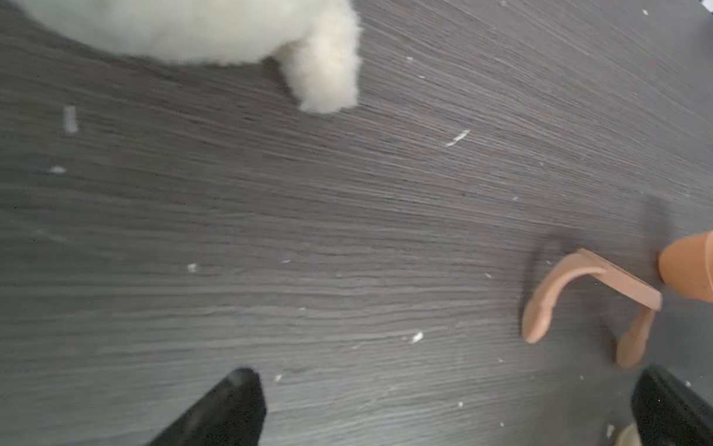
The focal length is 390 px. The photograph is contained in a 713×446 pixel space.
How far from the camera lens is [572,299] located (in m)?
0.280

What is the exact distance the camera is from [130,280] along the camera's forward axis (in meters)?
0.174

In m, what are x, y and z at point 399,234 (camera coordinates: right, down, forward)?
(0.026, 0.005, 0.223)

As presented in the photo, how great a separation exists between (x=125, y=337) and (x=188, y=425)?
92 millimetres

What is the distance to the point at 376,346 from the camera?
0.212 meters

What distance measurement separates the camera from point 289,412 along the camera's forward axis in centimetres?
19.3

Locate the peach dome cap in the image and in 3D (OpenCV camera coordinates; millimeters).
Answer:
(700,267), at (305, 40, 300)

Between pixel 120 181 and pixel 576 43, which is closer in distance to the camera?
pixel 120 181

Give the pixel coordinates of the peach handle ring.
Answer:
(625, 285)

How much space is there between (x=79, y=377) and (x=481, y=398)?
0.188 meters

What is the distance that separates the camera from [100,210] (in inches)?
6.74

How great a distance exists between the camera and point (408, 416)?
8.55 inches

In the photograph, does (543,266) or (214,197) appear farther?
(543,266)

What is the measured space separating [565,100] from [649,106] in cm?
16.0

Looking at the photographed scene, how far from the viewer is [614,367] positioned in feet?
0.965

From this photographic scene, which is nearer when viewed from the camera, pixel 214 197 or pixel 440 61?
pixel 214 197

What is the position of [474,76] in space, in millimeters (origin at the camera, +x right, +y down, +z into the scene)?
(83, -97, 257)

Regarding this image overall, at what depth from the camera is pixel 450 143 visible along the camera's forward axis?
0.797 feet

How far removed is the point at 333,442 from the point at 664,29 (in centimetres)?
55.5
